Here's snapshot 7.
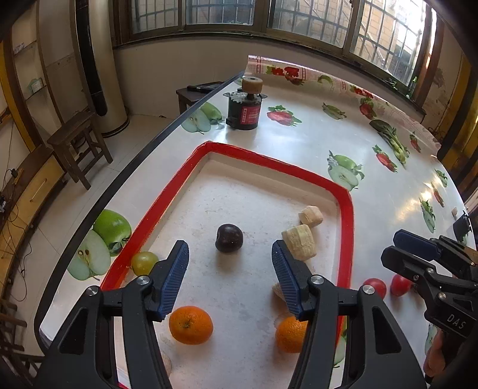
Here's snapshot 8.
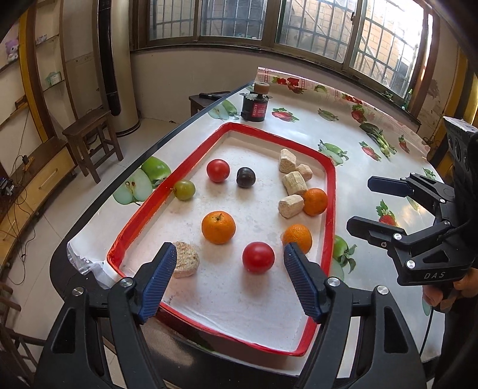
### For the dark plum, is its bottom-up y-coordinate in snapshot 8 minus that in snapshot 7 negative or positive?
Positive.

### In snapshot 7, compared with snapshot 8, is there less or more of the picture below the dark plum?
Less.

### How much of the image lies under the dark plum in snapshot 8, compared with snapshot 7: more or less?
More.

